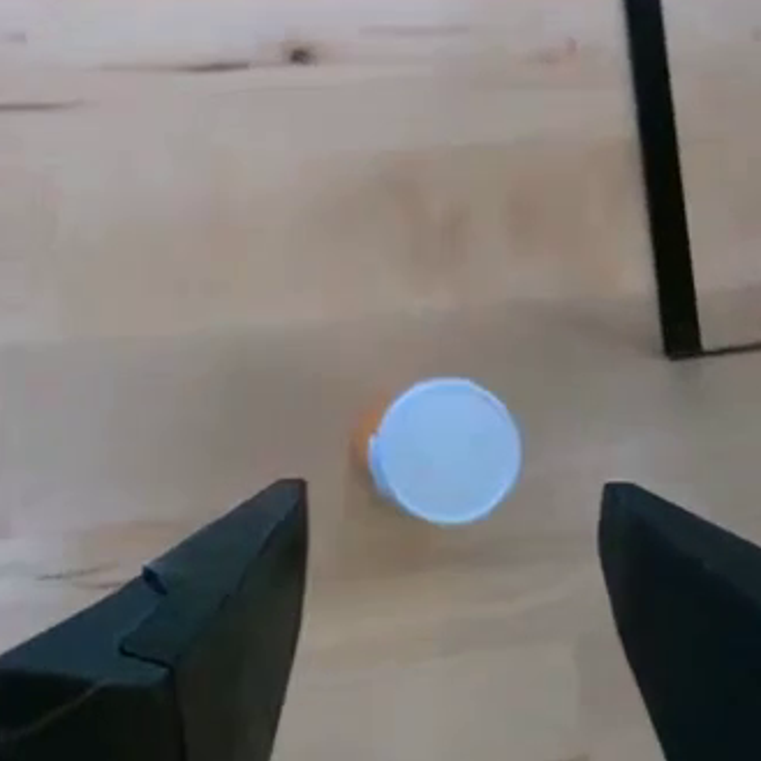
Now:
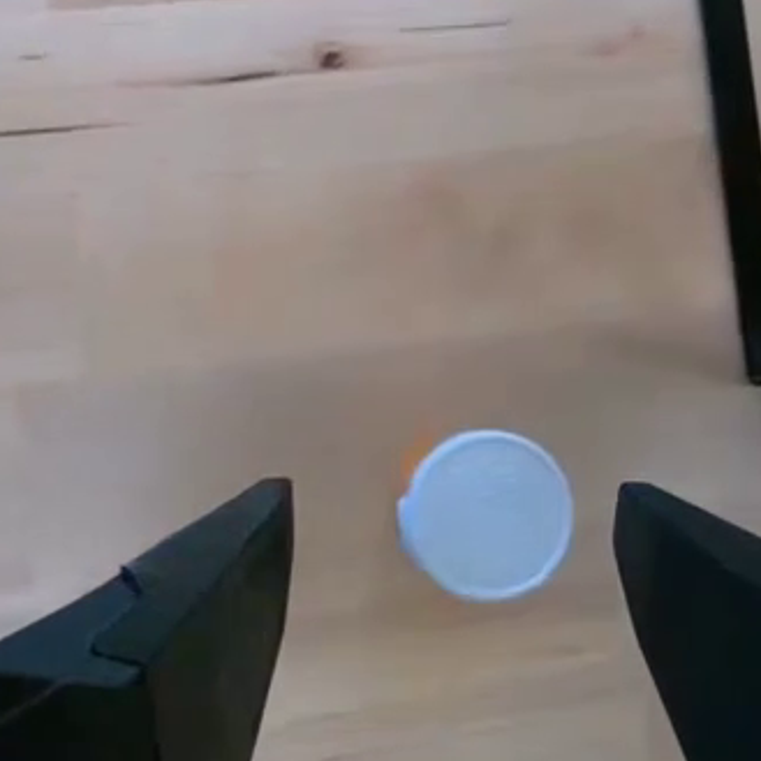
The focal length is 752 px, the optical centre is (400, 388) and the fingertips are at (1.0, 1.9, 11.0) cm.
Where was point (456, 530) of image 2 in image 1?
[419, 462]
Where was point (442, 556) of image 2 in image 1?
[405, 485]
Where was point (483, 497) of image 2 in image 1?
[443, 434]
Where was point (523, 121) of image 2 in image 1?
[473, 120]
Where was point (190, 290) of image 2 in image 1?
[164, 262]
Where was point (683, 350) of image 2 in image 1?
[609, 328]
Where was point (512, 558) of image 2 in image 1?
[466, 489]
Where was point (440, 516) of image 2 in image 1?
[405, 451]
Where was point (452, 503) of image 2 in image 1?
[415, 439]
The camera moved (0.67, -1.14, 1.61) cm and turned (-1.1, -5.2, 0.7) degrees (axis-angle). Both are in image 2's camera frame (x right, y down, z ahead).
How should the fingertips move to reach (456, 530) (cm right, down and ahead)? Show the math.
In image 1: (419, 462)
Lens distortion: small
With the camera's turn undone = (419, 462) rotated by (1.1, 5.2, -0.7) degrees = (488, 447)
Shift in y = 447 - 530 = -83 px
Pixels from centre = 447 - 388 = 59 px
Depth = (focal length * move down - pixels from centre * move ahead) / shift = (752 * (-1.14) - 59 * 1.61) / (-83) = (-857.28 - 94.99) / (-83) = -952.27 / (-83) = 11.5 cm
Right of the camera = (x - centre x) * depth / focal length = (456 - 400) * 11.5 / 752 = 0.9 cm
Down from the camera = (y - centre y) * depth / focal length = (530 - 388) * 11.5 / 752 = 2.2 cm
From the fingertips = (right, down, depth) - fingertips = (0.9, 2.2, 11.5) - (1.0, 1.9, 11.0) = (-0.1, 0.3, 0.5) cm
Between the fingers? yes
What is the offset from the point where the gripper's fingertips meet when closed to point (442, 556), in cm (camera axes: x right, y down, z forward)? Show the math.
In image 1: (405, 485)
Lens distortion: small
With the camera's turn undone = (405, 485) rotated by (1.1, 5.2, -0.7) degrees = (474, 470)
Shift in y = 470 - 556 = -86 px
Pixels from centre = 470 - 388 = 82 px
Depth = (focal length * move down - pixels from centre * move ahead) / shift = (752 * (-1.14) - 82 * 1.61) / (-86) = (-857.28 - 132.02) / (-86) = -989.3 / (-86) = 11.5 cm
Right of the camera = (x - centre x) * depth / focal length = (442 - 400) * 11.5 / 752 = 0.6 cm
Down from the camera = (y - centre y) * depth / focal length = (556 - 388) * 11.5 / 752 = 2.6 cm
From the fingertips = (right, down, depth) - fingertips = (0.6, 2.6, 11.5) - (1.0, 1.9, 11.0) = (-0.4, 0.7, 0.5) cm
Between the fingers? yes
